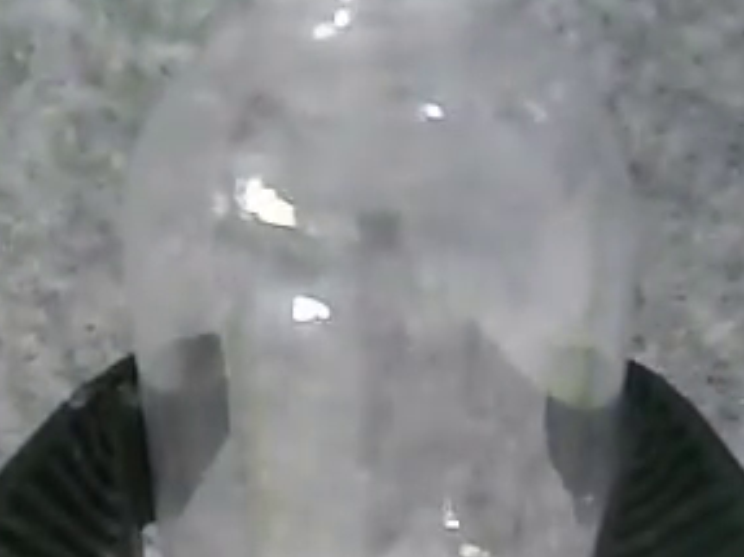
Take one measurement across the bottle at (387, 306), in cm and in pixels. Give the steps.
Real size ≈ 5.6 cm
Opposite edges: (133, 306), (628, 306)
Apparent size = 628 - 133 = 495 px
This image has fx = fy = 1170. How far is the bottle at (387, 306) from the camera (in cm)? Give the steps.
Distance from the camera = focal length * real size / apparent size = 1170 * 5.6 / 495 = 13.2 cm
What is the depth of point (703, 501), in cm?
10.2
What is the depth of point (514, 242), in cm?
12.4
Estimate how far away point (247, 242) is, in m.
0.12
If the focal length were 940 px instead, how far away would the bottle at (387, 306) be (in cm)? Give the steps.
Distance from the camera = focal length * real size / apparent size = 940 * 5.6 / 495 = 10.6 cm
